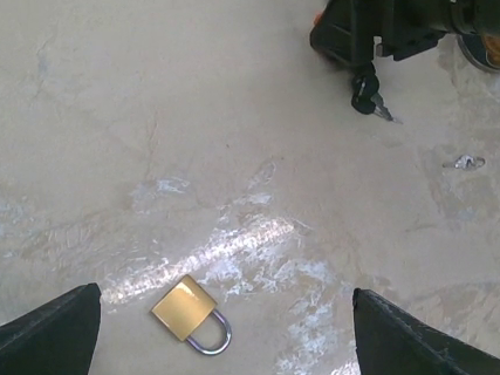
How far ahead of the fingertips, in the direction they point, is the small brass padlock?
0.088 meters

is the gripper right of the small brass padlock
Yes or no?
Yes

